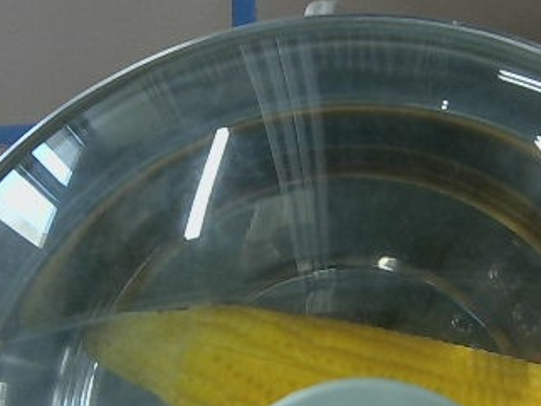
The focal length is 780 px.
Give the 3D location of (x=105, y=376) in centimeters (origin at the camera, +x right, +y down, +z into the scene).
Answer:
(-5.1, 5.3, 23.9)

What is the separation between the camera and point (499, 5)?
0.325 metres

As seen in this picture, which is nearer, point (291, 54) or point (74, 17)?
point (291, 54)

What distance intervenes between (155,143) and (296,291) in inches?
2.89

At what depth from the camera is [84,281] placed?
226 millimetres

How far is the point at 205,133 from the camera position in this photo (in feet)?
0.717

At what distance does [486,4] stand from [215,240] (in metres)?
0.168

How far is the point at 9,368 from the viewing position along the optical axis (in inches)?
8.57

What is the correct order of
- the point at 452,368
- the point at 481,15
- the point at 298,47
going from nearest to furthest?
the point at 298,47
the point at 452,368
the point at 481,15

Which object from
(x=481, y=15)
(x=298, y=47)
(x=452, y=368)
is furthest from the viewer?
(x=481, y=15)

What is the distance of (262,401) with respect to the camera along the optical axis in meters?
0.235

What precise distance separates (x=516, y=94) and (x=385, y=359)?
0.088 meters

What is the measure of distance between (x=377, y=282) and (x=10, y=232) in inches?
4.56

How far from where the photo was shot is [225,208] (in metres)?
0.236

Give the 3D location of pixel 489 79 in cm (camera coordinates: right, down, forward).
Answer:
(5.8, -3.3, 20.3)

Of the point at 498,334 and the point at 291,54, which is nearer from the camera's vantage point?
the point at 291,54

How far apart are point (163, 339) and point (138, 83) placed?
0.272 feet

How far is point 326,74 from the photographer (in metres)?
0.212

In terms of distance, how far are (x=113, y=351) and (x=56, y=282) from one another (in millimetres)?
31

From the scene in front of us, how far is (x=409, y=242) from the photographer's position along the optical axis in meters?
0.249

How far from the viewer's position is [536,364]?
0.753 ft

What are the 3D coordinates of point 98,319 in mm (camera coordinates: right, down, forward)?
(-51, 35, 234)

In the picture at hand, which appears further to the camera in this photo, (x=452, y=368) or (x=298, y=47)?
(x=452, y=368)
